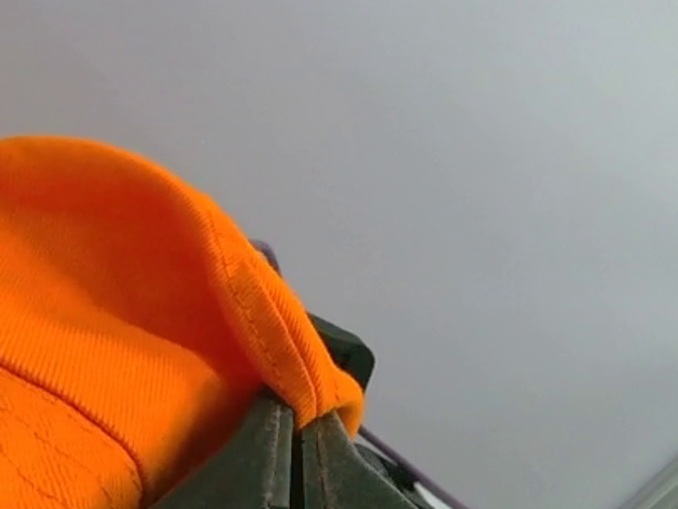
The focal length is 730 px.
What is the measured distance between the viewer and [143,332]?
143 mm

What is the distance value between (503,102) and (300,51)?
21.4cm

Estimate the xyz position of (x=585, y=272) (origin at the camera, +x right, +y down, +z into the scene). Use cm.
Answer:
(26.9, 2.1, 80.6)

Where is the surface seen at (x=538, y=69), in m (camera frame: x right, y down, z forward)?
(0.202, -0.187, 0.765)

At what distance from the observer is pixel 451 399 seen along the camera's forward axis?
0.797 m

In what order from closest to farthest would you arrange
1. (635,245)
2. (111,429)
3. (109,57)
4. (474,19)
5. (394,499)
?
(394,499), (111,429), (109,57), (474,19), (635,245)

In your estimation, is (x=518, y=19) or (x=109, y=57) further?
(x=518, y=19)

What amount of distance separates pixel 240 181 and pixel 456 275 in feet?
0.814

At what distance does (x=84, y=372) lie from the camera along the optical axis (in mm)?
133

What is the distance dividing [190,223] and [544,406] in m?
0.750

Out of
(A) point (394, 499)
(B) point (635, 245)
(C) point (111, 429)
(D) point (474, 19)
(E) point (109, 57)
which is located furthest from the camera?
(B) point (635, 245)

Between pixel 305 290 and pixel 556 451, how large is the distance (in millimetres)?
353

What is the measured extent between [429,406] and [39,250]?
26.96 inches

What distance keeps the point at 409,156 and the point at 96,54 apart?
31.9 centimetres

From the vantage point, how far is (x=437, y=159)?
2.485 ft

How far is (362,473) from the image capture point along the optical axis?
3.78 inches

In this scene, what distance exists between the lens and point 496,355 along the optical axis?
80.0 centimetres

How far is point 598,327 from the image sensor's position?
82.0 centimetres

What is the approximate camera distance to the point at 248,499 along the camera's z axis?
0.275 ft

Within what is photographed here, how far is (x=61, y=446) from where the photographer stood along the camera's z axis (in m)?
0.123

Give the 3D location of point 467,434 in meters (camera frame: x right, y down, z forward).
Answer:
(0.144, 0.203, 0.808)

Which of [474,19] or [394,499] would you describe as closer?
[394,499]

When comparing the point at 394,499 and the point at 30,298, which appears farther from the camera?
the point at 30,298
